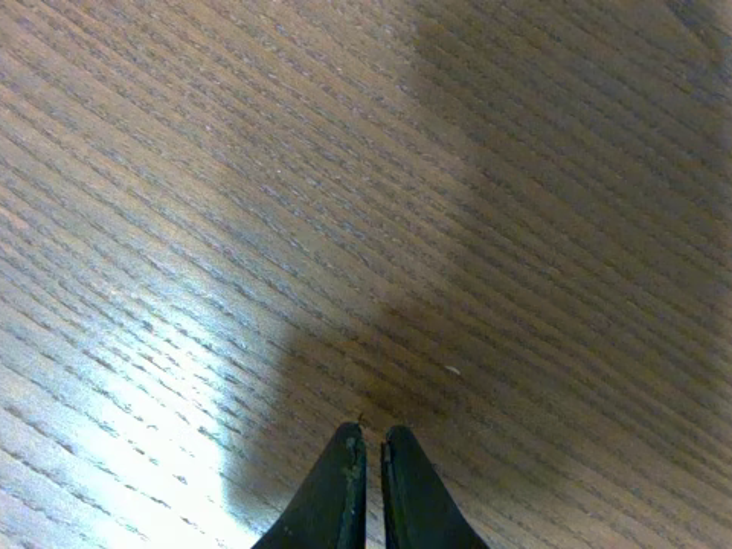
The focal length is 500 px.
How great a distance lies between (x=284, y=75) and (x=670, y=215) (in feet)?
0.28

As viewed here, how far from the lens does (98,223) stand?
99mm

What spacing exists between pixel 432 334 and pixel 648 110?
0.07m

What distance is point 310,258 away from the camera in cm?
10.1

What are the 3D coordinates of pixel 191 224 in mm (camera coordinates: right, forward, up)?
(-35, 100, 10)

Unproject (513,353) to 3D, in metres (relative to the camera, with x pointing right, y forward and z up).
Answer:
(0.031, 0.104, -0.017)

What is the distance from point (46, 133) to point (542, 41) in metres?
0.10

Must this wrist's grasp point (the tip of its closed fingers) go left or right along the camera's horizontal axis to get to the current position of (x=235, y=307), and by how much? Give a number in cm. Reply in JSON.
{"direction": "left", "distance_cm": 2.7}

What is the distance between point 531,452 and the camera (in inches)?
4.11

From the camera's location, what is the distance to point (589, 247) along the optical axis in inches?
4.10

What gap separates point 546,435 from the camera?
0.10 metres

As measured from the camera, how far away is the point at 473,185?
0.337ft

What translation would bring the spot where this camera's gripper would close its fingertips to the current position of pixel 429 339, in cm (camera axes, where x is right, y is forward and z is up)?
(1.3, 0.8, 2.0)

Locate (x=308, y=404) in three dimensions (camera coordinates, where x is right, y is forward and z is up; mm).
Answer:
(-12, 102, -27)

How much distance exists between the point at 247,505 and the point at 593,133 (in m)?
0.11

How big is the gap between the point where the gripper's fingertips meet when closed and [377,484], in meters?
0.01

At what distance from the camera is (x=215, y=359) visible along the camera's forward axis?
0.331ft

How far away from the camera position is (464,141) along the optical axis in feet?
0.34

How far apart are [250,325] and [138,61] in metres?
0.06

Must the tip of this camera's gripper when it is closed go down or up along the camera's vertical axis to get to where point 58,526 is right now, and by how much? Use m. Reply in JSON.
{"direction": "down", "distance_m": 0.017}

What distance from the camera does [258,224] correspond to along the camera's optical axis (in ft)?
0.33

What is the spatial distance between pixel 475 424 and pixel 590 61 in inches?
3.17
